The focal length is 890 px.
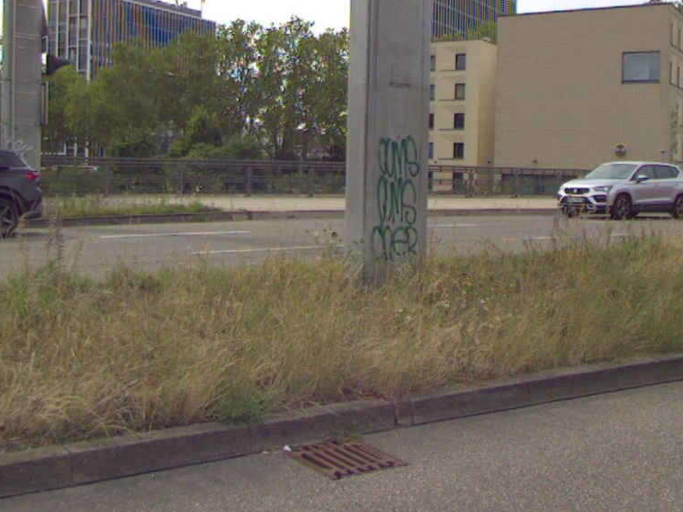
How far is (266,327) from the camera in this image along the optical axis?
19.9ft

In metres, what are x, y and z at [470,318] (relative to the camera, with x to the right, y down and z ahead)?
(0.86, 0.40, 6.25)

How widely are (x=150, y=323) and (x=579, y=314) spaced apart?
320 cm

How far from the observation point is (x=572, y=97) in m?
69.5

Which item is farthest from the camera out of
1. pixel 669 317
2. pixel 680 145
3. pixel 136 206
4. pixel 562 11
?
pixel 680 145

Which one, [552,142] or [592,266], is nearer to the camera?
[592,266]

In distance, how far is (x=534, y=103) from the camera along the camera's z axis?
7092 centimetres

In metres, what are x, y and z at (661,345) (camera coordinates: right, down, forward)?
(2.47, 0.65, 7.27)

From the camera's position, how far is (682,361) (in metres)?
7.13

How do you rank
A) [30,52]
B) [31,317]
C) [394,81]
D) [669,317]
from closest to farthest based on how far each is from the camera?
[31,317]
[669,317]
[394,81]
[30,52]

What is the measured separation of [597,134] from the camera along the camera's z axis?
69.0m

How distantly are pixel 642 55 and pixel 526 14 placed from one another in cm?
914

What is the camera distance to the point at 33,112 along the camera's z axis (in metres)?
18.3

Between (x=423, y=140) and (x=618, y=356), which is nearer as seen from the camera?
(x=618, y=356)

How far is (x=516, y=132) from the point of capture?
235 feet

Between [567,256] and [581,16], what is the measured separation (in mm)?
63618

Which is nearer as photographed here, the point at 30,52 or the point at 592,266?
the point at 592,266

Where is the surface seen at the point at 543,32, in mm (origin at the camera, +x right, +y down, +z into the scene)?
(15739, -16922, 70119)

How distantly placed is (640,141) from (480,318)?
64482mm

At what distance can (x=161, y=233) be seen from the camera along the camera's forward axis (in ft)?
47.5

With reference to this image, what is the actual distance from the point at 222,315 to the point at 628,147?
6585 centimetres

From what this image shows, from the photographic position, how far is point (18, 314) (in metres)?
5.96

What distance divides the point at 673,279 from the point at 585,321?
9.88ft
